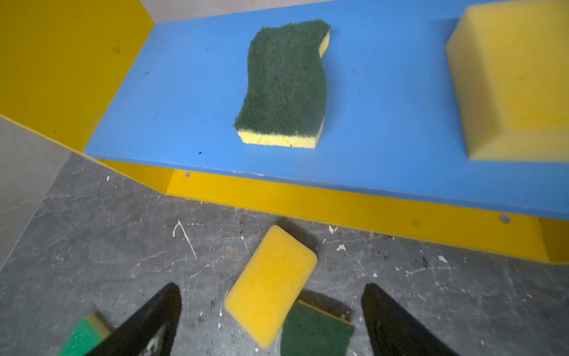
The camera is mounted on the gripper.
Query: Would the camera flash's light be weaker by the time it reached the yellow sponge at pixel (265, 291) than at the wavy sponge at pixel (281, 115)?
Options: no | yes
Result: yes
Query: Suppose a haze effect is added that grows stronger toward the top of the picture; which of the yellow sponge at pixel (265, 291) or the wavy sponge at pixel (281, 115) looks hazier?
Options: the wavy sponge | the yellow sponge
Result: the wavy sponge
